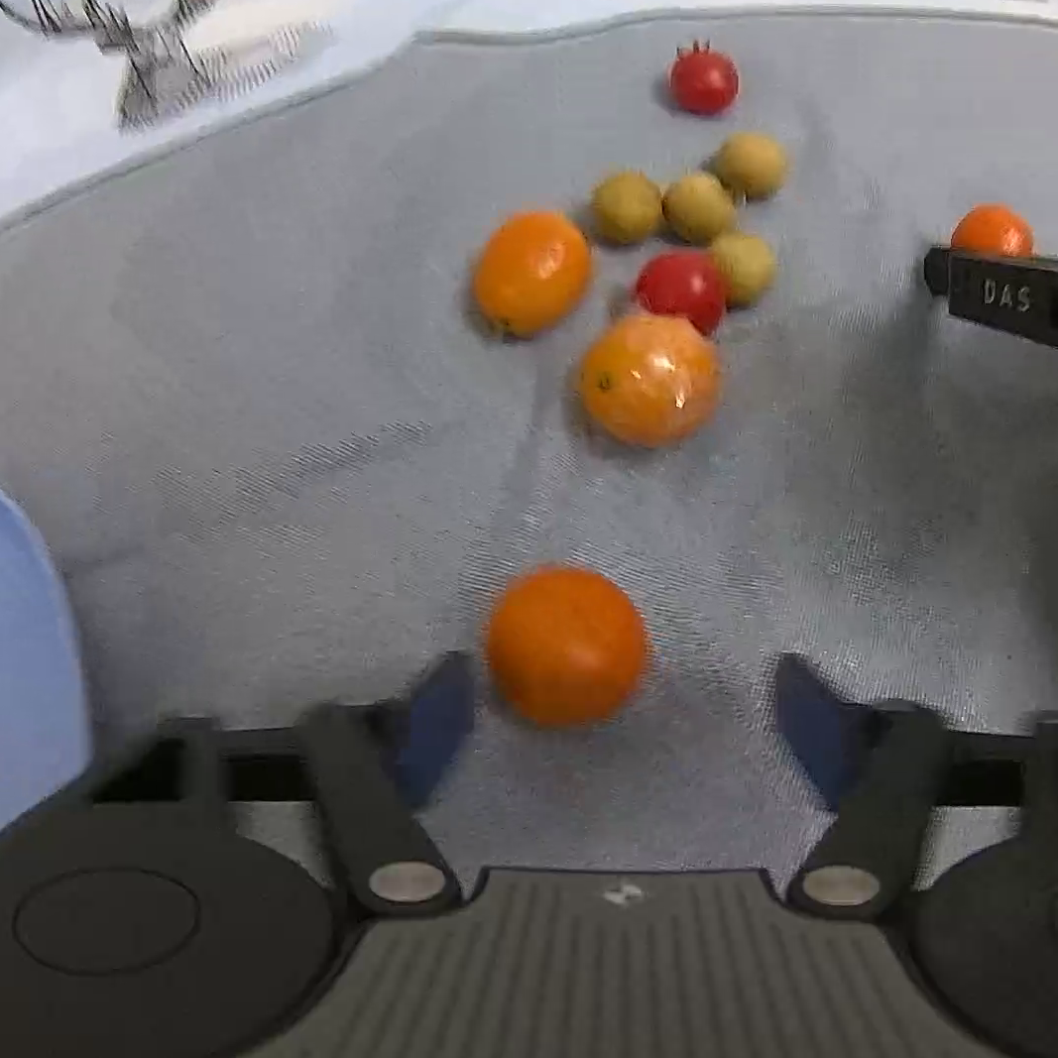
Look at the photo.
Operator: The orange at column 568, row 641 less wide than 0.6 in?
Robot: nope
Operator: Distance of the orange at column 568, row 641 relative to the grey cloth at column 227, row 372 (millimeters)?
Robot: about 147 mm
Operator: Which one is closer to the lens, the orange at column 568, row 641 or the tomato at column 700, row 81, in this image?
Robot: the orange
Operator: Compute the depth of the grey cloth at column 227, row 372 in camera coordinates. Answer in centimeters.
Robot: about 21.1 cm
